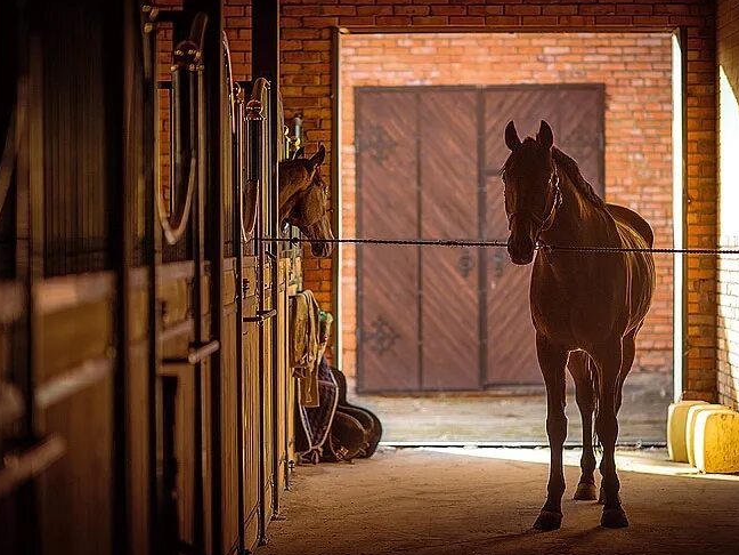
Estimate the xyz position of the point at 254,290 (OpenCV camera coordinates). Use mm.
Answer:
(-458, 52, 10022)

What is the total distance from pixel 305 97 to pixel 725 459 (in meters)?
3.80

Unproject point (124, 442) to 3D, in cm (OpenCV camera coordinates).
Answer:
(-47, 32, 485)

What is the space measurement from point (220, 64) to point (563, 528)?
13.4 ft

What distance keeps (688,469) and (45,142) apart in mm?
10273

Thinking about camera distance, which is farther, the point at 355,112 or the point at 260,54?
the point at 355,112

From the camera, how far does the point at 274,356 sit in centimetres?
1132

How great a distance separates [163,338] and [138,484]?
20.9 inches

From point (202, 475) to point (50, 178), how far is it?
235 centimetres

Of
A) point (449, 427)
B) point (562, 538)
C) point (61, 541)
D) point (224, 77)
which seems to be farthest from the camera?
point (449, 427)

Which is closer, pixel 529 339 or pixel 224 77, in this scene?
pixel 224 77

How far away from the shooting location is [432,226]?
72.0 ft

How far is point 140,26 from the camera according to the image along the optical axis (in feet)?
18.0

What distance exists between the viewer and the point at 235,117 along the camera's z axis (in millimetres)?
9014

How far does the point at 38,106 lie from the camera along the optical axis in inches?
148

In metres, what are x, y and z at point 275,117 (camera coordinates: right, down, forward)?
(-0.45, -0.77, 12.07)

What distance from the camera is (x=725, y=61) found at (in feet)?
50.2

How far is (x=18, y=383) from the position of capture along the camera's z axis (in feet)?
12.1

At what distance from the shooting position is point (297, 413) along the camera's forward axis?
14.2 m

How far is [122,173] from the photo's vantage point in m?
4.81

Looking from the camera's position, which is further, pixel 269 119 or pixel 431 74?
pixel 431 74

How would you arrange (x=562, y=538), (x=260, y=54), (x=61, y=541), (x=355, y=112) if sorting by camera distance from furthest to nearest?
(x=355, y=112)
(x=260, y=54)
(x=562, y=538)
(x=61, y=541)

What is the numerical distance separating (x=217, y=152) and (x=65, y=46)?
8.84 ft
